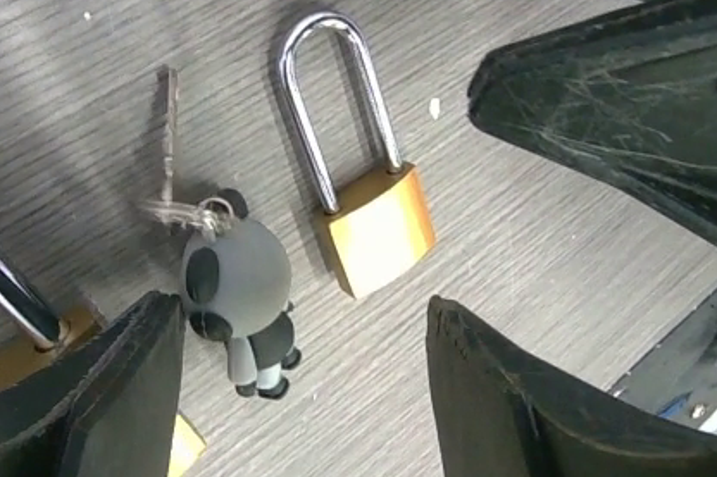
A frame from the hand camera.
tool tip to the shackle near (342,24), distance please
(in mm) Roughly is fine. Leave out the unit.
65
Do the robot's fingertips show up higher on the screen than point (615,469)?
yes
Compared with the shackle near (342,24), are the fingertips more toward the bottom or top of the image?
bottom
